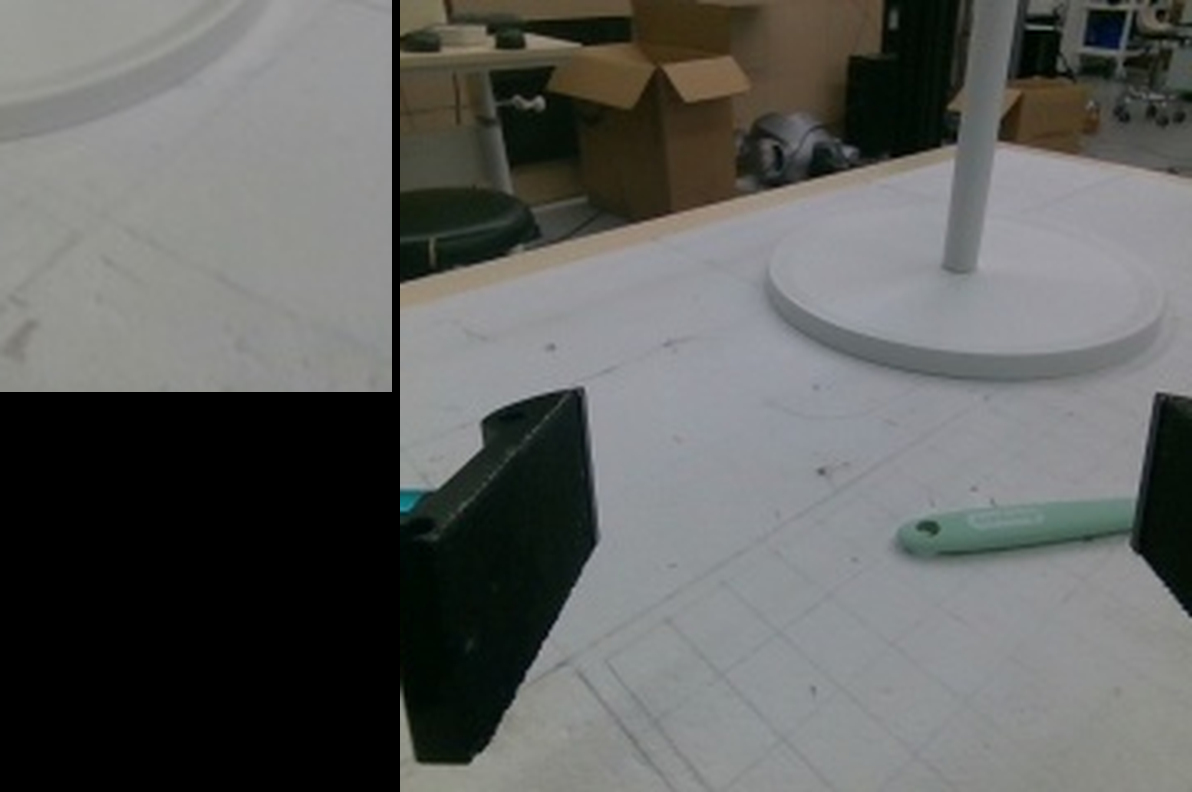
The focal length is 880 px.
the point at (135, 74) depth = 247 millimetres
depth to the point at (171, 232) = 212 millimetres
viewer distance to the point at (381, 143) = 233 millimetres
